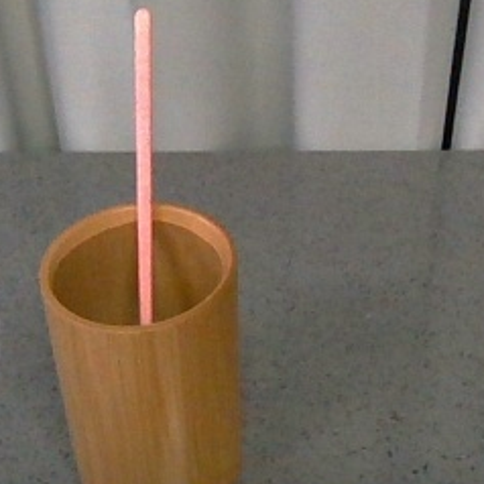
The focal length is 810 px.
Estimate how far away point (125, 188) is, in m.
0.608
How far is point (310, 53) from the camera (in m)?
0.614
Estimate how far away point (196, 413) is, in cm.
33.2
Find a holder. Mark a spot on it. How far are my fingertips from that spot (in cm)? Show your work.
Where the fingertips would meet: pixel (311, 308), depth ≈ 10.0 cm
Holder: pixel (145, 371), depth ≈ 31.0 cm
Ahead = object depth - fingertip depth = 31.0 - 10.0 = 21.0 cm
Right of the fingertips ≈ -4.7 cm
Down from the fingertips ≈ 7.2 cm
Distance = √(ahead² + right² + down²) = √(21.0² + (-4.7)² + 7.2²) = 22.7 cm
